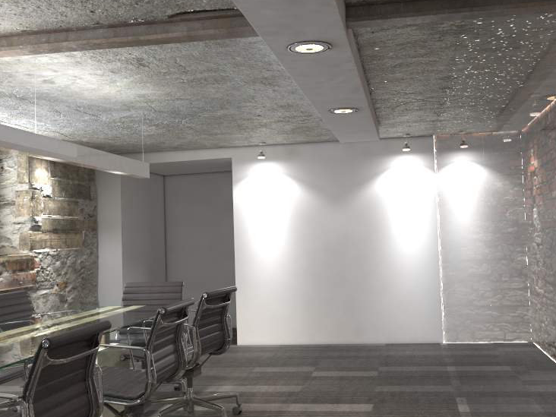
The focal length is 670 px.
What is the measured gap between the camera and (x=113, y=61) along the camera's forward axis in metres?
3.75

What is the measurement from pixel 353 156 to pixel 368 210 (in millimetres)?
596

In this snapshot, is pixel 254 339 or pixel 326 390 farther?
pixel 254 339

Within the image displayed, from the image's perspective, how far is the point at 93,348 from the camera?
274 centimetres

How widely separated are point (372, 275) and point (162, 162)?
8.67 ft

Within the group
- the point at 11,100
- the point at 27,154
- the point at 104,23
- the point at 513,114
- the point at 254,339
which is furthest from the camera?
the point at 254,339

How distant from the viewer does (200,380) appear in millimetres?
5540

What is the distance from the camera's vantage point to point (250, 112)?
538 cm

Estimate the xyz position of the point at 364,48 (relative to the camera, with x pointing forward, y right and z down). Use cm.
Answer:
(363, 47, -87)

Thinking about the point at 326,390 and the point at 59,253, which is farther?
the point at 59,253

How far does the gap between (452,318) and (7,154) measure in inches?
168

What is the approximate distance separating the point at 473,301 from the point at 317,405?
1.71 m

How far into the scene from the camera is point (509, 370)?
7.08ft

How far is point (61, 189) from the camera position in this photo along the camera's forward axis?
6.90 metres

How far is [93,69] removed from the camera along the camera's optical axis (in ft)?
12.9

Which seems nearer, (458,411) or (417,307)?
(458,411)

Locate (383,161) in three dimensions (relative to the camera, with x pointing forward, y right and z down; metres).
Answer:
(7.07, 1.12, -0.50)

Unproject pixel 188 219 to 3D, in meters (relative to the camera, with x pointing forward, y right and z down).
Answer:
(8.88, -1.17, 0.15)

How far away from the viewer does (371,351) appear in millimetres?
6585

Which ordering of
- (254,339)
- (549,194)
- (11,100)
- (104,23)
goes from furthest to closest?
(254,339) > (11,100) > (104,23) > (549,194)

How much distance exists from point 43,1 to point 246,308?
16.2 feet

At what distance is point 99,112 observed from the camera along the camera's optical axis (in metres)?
5.22

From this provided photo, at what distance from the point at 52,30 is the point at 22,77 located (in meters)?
1.00
